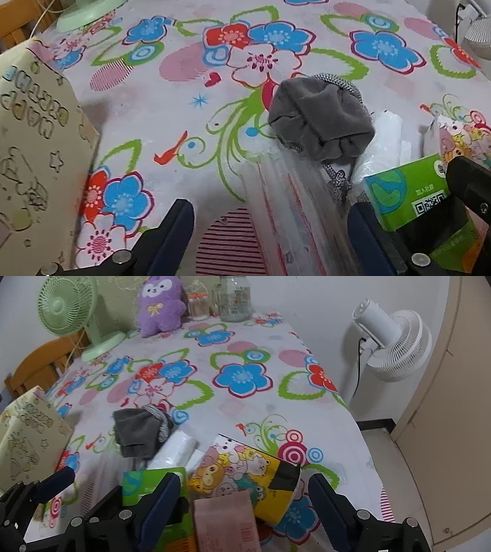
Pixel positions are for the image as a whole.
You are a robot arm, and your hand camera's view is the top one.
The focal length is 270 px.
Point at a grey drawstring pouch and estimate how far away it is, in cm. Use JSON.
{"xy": [320, 118], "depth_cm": 14.3}
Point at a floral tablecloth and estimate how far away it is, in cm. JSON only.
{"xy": [161, 134], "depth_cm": 18.4}
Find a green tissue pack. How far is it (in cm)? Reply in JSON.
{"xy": [418, 200], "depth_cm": 10.6}
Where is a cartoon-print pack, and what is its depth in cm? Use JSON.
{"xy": [471, 138], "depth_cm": 13.6}
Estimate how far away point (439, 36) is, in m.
0.276
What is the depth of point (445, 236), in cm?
9.6
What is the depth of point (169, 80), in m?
0.227
